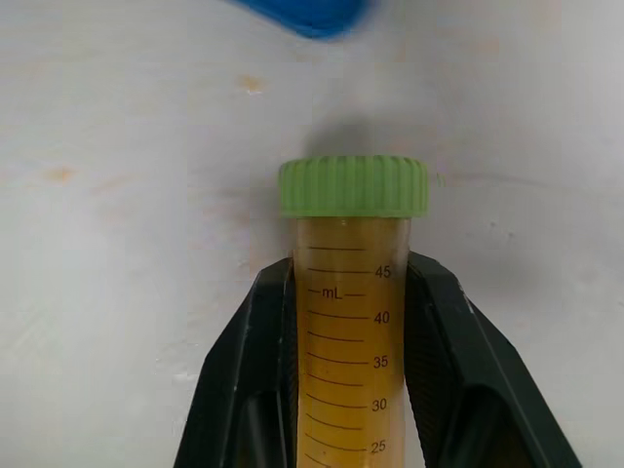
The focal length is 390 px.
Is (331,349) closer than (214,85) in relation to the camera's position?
Yes

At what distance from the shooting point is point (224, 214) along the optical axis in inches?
4.57

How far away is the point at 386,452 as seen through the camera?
0.291ft

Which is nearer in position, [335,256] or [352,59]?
[335,256]

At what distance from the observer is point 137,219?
0.380 ft

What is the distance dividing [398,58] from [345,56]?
0.051ft

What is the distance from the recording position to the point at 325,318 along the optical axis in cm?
8.4

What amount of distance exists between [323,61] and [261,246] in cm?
5.7

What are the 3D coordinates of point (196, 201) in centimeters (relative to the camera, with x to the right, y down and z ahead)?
(-3.3, -1.0, 11.6)

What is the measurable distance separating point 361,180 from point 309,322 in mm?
33

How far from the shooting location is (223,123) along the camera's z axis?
113mm

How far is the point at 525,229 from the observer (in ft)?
0.375

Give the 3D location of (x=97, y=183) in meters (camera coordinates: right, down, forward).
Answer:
(-0.062, -0.015, 0.115)

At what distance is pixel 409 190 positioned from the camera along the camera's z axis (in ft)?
0.267

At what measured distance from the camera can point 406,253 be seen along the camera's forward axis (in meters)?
0.086

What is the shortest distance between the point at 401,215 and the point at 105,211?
0.287ft

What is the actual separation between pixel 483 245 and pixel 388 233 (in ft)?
0.154

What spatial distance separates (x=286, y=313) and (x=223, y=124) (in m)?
0.066

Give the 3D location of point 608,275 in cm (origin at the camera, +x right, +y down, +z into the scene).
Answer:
(9.4, 1.3, 11.8)

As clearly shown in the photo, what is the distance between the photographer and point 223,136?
0.114m
